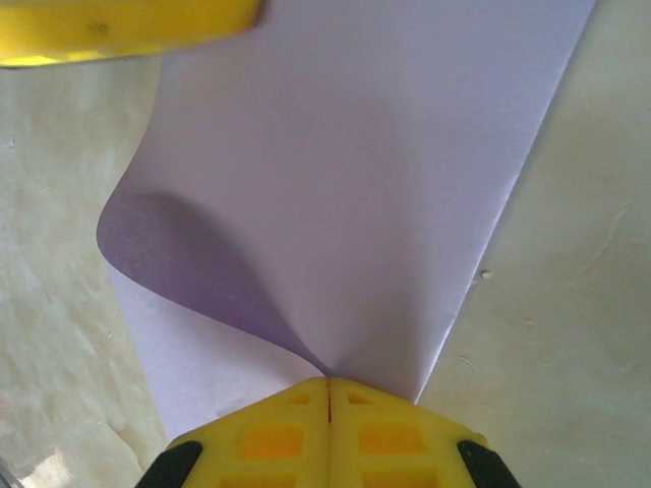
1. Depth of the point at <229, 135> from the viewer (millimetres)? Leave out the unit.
101
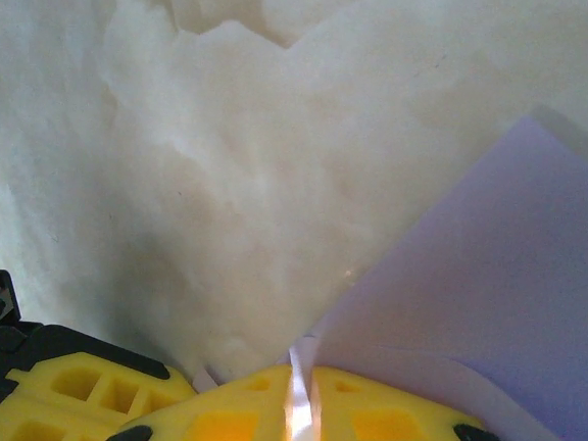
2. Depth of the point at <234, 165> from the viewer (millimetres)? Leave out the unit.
96
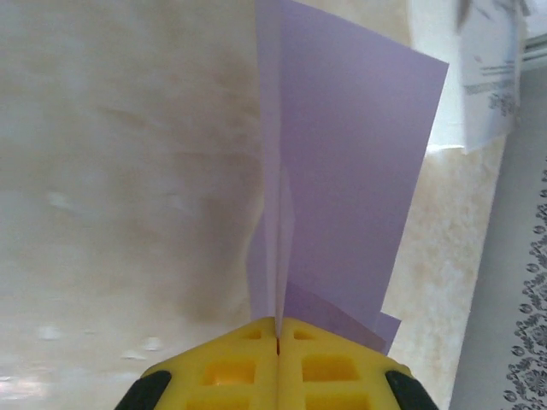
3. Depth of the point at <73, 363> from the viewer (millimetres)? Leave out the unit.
146
